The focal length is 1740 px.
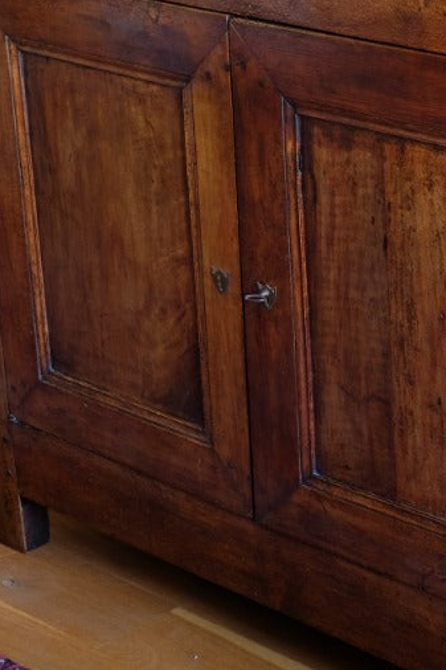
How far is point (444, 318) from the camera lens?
5.64ft

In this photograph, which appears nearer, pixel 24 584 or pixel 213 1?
pixel 213 1

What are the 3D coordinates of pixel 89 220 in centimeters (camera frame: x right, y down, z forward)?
(-16, -14, 209)

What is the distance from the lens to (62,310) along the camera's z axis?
2183 mm

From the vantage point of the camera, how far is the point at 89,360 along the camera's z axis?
7.14 ft

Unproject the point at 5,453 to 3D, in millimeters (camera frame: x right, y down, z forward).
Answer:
(-289, 158, 2346)

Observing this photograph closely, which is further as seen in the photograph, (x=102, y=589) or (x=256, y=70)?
(x=102, y=589)

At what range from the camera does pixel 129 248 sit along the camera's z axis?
6.73ft

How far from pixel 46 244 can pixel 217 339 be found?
1.02 ft

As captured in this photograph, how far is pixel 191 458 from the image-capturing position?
2.07 metres

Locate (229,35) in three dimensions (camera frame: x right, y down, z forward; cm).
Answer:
(1, -31, 180)

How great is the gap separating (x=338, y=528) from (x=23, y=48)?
0.68m

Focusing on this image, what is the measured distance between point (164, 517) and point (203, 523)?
0.07 meters

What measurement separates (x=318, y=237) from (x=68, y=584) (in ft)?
2.35

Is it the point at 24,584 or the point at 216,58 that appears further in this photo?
the point at 24,584

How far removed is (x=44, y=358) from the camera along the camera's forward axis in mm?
2238

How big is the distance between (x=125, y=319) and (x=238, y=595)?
401 mm

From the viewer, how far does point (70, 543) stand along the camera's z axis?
2.41 m

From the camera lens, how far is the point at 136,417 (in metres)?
2.12

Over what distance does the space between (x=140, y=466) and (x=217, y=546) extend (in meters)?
0.14

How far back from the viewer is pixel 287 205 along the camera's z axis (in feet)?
5.96
